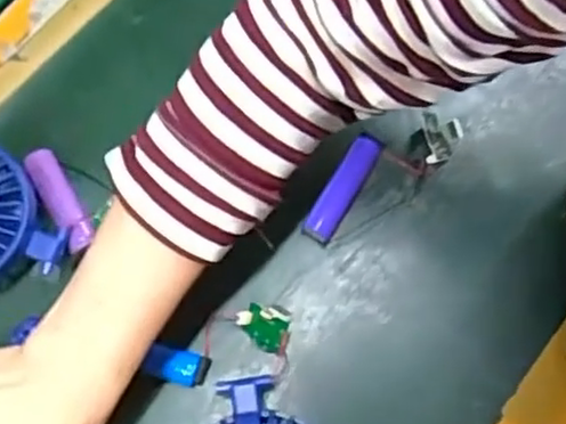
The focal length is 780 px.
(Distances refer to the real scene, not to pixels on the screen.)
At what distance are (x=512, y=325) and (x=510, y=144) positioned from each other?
0.355 ft

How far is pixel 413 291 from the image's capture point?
0.46 meters

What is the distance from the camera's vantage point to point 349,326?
0.45 metres

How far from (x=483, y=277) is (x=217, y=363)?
0.16 meters

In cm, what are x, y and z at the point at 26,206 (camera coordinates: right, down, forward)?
(-14.1, -0.3, 43.5)

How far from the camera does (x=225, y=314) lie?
0.45 metres

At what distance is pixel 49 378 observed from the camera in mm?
367

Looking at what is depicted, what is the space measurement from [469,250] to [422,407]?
0.10 meters

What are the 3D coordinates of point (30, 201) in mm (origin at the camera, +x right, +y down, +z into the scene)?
(-139, -6, 437)

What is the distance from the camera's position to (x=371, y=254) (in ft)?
1.51

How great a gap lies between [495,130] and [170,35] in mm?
217

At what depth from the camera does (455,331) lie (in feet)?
1.49

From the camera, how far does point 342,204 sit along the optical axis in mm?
462

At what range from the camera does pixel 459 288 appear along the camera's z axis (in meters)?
0.46

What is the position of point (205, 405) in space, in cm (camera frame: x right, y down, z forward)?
(-4.3, 10.8, 43.7)

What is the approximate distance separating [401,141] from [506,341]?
133mm

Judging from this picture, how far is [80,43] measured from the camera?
49.2 cm

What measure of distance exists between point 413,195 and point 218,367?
0.15 meters
